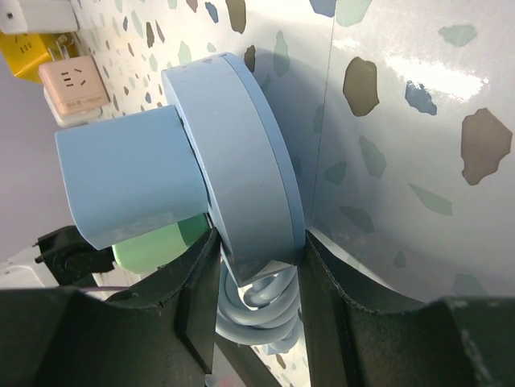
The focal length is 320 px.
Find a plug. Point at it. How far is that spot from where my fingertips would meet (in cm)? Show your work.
Where the fingertips would meet: pixel (260, 236), depth ≈ 14.9 cm
Plug: pixel (72, 81), depth ≈ 36.1 cm
Forward = object depth − fingertip depth = 36.1 − 14.9 = 21.2 cm
Right of the fingertips ≈ -21.9 cm
Down from the fingertips ≈ -15.3 cm
Straight-line distance = √(forward² + right² + down²) = √(21.2² + (-21.9)² + (-15.3)²) = 34.1 cm
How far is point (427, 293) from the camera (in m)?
0.118
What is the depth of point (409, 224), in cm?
11.2
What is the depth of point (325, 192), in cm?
14.1
